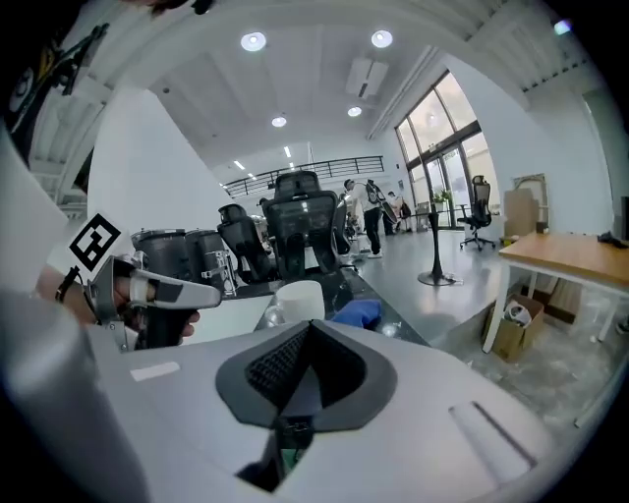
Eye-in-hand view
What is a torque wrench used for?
It is used to tighten a bolt or nut to a specific torque.
Estimate the true distance between the point at [301, 300] and the point at [327, 160].
6.40 metres.
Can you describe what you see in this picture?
A fisheye view from a gripper shows a table with a white cup and a blue item on it, another hand-held gripper on the left, and a bright, high-ceilinged room with office chairs and people in the background.
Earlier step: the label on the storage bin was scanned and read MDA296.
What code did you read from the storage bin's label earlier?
MDA296
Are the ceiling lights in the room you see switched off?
No, the ceiling lights are on.
